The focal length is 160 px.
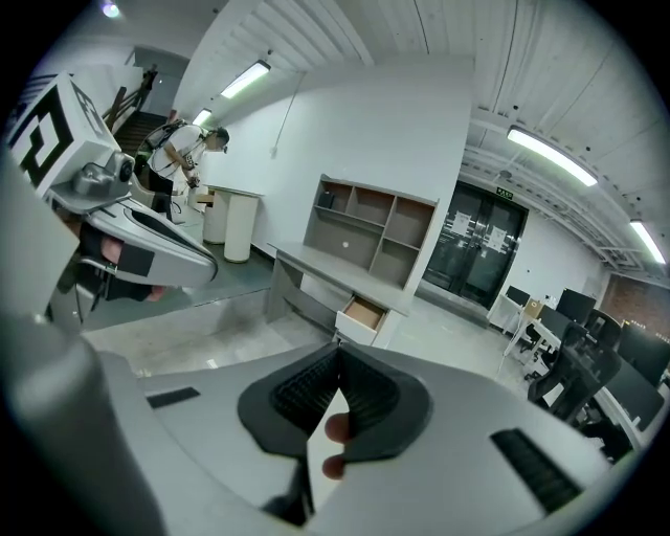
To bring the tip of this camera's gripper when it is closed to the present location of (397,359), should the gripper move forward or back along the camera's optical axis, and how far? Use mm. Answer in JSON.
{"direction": "back", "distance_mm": 27}

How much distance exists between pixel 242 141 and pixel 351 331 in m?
3.110

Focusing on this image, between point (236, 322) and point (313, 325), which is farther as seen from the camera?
point (313, 325)

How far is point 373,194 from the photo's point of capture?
1058mm

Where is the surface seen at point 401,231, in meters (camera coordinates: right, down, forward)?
(0.431, -0.239, 1.026)

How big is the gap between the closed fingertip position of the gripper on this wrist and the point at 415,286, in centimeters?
107.8

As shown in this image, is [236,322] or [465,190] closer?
[236,322]

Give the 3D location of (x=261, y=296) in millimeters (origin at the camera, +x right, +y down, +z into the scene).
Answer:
(-656, 254, 1259)

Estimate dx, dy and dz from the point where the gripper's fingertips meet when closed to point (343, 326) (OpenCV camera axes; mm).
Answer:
(34, 230, 623)

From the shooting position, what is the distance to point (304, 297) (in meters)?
1.309

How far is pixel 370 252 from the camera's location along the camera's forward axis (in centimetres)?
116.1

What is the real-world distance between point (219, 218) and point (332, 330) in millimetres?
1900

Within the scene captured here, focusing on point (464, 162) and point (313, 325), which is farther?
point (464, 162)

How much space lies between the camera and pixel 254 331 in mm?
1145

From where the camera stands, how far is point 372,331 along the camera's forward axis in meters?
0.637

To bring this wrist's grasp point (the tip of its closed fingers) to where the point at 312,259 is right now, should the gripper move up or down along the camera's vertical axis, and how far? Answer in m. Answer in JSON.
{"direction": "up", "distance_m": 0.103}

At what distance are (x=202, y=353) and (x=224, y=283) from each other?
584 millimetres

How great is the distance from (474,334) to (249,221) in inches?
145.49

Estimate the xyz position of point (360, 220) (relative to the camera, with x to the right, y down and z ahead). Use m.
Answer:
(0.154, -0.321, 1.059)

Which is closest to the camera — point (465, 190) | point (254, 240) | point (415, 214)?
point (415, 214)

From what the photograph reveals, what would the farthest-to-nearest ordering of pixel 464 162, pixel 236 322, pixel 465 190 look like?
pixel 465 190 → pixel 464 162 → pixel 236 322

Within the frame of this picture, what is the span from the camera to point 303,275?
1440 mm

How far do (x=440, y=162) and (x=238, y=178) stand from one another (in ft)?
8.568

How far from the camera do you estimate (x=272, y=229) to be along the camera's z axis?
5.565 feet

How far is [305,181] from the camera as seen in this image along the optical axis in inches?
55.35

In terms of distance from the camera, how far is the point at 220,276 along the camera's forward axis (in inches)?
47.99

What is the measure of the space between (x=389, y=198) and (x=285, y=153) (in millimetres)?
1343
